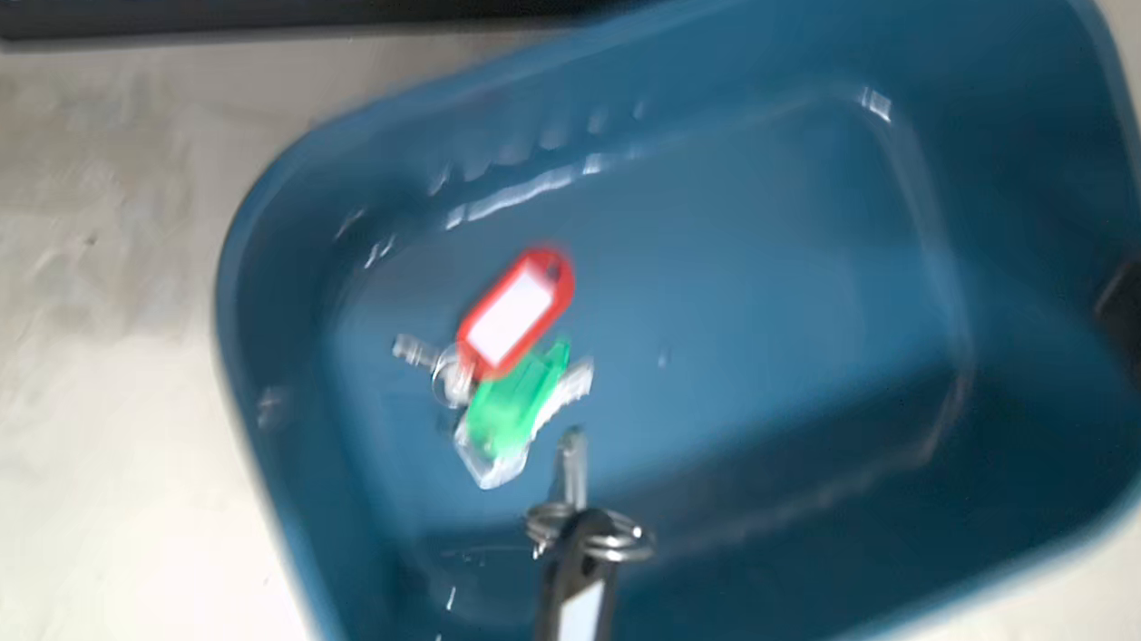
From the image, the width of the red tag is estimated at 1 in.
In real life, the red tag is about 2 in long.
